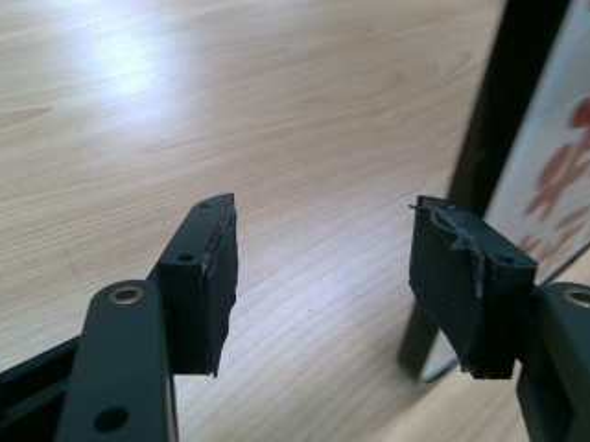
Q: Check: point [122, 52] nearer than 12 cm to camera? (Y/N)
A: N
Q: Determine the additional camera distance of point [43, 91] over point [17, 214]. Use cm. A rough figure will do. Leave out the unit.
A: 5
Q: point [229, 387] or point [316, 177] nearer to camera
A: point [229, 387]
